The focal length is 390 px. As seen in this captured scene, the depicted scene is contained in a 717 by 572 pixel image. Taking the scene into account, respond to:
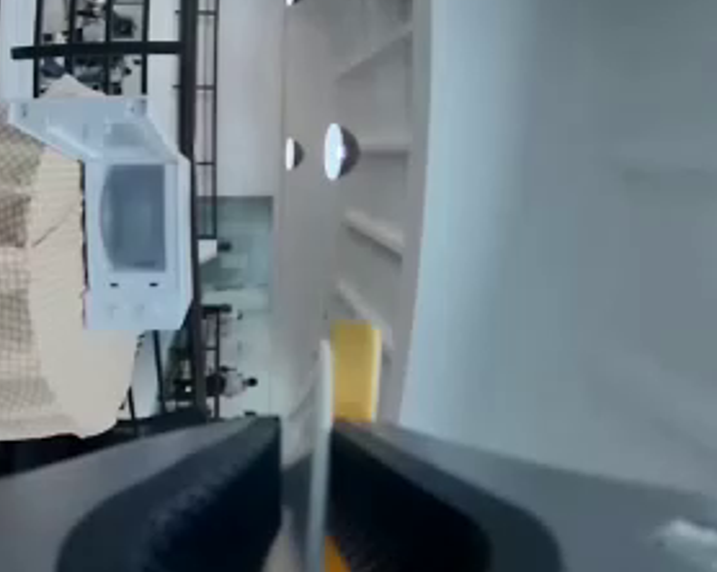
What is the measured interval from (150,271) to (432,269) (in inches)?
65.24

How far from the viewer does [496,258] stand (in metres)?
2.420

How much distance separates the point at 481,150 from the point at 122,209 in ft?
6.272

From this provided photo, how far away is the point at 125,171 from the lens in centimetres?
89.0

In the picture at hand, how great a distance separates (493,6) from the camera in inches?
74.27

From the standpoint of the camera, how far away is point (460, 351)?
8.428ft

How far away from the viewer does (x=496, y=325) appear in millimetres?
2607

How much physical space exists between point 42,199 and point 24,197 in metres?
0.047

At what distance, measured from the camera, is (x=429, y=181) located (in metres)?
2.084

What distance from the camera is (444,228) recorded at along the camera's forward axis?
221.9cm

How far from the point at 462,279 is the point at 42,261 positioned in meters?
2.156

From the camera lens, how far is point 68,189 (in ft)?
2.480

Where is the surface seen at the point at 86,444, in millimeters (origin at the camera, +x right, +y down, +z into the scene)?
(-1151, 733, 1406)

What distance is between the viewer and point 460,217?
2.232 meters

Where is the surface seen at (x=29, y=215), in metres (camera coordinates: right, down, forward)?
(-0.654, -0.129, 0.603)

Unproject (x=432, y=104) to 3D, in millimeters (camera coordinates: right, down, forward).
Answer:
(414, -957, 1946)

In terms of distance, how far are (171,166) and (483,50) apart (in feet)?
6.260

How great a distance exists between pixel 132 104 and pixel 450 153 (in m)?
1.827
